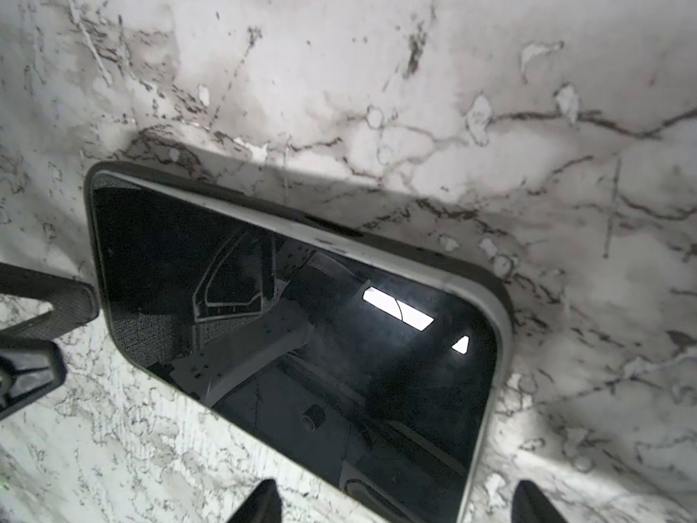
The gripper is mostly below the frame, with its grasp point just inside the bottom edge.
Quick check: fingertips to the phone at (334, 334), along the approach axis, how far?
=> Still 3.2 centimetres.
To point my fingers straight at the phone, up or down in my image?
=> Camera frame says up.
left or right of the jaws: the phone
=> Left, as far as I can tell.
